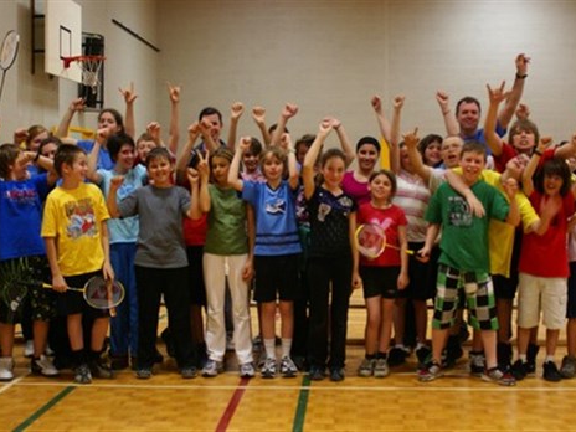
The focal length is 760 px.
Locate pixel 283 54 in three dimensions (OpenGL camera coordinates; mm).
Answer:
(-94, 3461, -16314)

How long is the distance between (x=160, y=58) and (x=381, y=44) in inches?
188

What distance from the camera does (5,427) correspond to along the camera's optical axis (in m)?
4.77

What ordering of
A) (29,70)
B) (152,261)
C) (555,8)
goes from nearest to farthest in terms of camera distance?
1. (152,261)
2. (29,70)
3. (555,8)

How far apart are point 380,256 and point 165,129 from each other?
37.7 feet

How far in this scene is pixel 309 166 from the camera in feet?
19.1

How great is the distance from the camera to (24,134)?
6.94 metres

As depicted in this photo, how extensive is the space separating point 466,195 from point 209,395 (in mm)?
2416

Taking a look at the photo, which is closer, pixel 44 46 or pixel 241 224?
pixel 241 224

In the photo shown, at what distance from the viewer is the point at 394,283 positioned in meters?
6.11

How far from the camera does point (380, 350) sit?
6168 mm

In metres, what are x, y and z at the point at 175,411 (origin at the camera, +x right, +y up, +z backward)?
(-0.76, -1.32, -5.13)

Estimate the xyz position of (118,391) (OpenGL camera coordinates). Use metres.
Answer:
(-1.26, -1.30, -5.65)

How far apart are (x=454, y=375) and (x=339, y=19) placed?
37.7ft

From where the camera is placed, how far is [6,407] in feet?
17.1

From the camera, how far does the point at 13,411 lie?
5117 millimetres

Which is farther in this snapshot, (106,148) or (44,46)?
(44,46)

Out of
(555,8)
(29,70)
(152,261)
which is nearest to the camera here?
(152,261)

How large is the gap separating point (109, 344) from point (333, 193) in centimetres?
233

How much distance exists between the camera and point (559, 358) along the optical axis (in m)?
6.79

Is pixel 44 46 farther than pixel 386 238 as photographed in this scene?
Yes

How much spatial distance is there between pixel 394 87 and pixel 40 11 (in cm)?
775

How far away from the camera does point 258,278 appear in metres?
5.98
